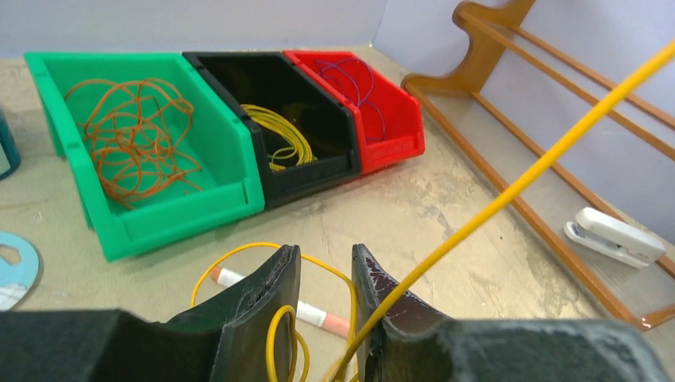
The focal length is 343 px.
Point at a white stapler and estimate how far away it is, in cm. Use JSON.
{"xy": [612, 237], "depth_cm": 39.8}
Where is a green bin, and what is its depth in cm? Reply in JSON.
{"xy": [207, 199], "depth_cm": 26.2}
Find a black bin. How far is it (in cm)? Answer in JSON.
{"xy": [318, 170], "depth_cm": 33.5}
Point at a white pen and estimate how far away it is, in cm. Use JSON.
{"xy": [306, 313], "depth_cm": 25.8}
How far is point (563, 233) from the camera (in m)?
0.431
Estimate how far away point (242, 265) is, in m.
0.279
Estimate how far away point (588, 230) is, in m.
0.404
